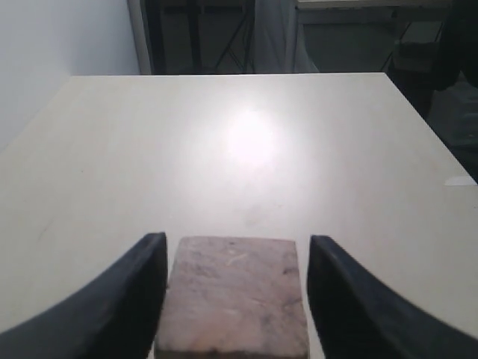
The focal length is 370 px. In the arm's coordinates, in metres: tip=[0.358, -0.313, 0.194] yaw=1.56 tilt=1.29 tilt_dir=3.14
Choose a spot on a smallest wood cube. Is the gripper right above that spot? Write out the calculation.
Smallest wood cube: pixel (236, 295)
Where the gripper would land: (242, 261)
Offset right in the picture ≈ -0.002 m
Offset up in the picture ≈ -0.019 m
Picture right, in the arm's axes = (cos(yaw), sin(yaw)) = (cos(1.56), sin(1.56)) = (0.011, 1.000)
Picture up, in the arm's axes = (-sin(yaw), cos(yaw)) = (-1.000, 0.011)
Move = offset right * picture right + offset up * picture up = -0.002 * (0.011, 1.000) + (-0.019) * (-1.000, 0.011) = (0.019, -0.002) m
Goal = tip + move = (0.358, -0.313) + (0.019, -0.002) = (0.377, -0.315) m
Distance to move = sqrt(0.019^2 + (-0.002)^2) = 0.019 m
Lined up (within 0.02 m)? 0.019 < 0.02, so yes
